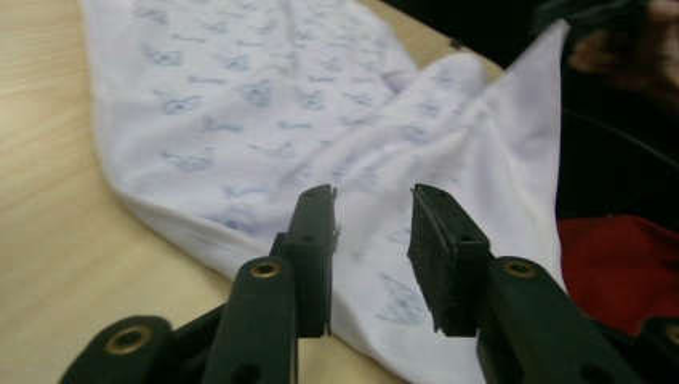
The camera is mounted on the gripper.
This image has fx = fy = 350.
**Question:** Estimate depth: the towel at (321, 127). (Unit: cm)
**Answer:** 27.6 cm

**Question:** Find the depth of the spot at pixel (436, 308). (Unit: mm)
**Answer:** 81 mm

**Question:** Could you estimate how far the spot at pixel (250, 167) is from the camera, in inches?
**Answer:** 8.4 in

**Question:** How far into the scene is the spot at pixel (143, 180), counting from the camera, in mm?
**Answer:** 178 mm

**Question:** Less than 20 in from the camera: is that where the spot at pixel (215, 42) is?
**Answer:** yes

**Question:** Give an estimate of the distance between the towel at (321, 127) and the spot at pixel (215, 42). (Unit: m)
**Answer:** 0.128 m

